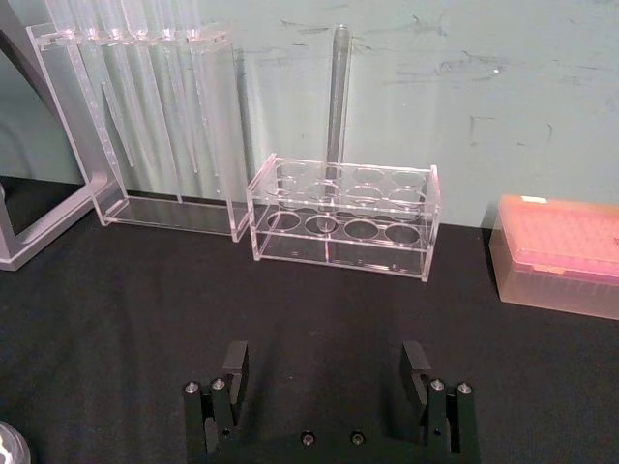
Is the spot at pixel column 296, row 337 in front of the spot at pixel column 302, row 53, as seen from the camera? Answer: yep
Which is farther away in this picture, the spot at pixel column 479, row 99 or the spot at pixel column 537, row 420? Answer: the spot at pixel column 479, row 99
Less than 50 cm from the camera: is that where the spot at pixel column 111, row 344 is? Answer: yep
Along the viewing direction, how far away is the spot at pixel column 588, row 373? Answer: 24.9 cm
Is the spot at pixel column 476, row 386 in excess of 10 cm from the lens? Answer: yep
